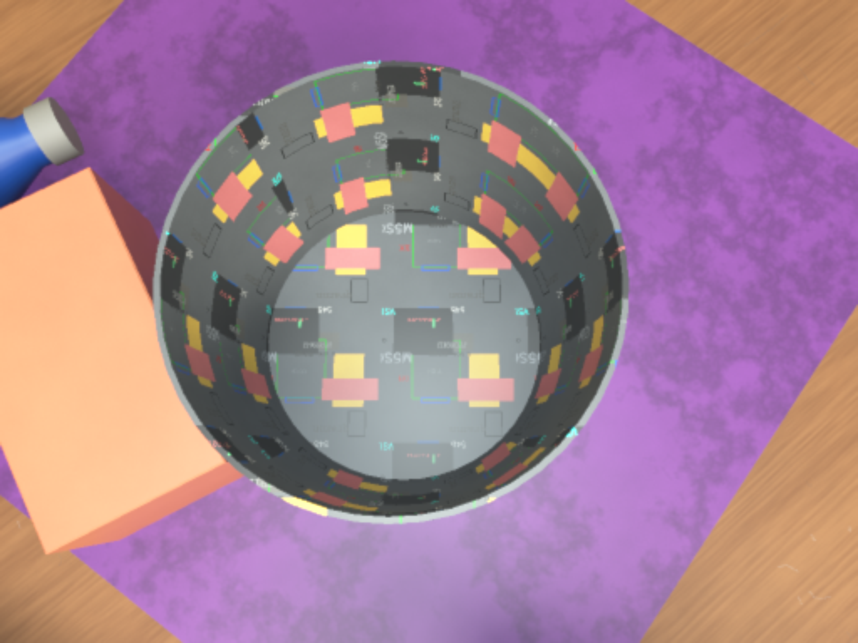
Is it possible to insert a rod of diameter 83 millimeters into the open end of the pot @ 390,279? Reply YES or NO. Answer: YES
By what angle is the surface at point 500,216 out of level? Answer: 81°
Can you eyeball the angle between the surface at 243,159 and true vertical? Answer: 1°
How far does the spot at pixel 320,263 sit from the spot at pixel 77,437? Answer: 144 millimeters
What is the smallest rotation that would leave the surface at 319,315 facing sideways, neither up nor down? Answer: 90°
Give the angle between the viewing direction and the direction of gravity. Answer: 11°
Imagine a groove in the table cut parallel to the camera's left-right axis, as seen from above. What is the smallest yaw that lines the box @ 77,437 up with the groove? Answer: 63°
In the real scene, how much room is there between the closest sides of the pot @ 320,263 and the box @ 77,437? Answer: 8 millimeters
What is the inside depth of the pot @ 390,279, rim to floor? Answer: 128 millimeters
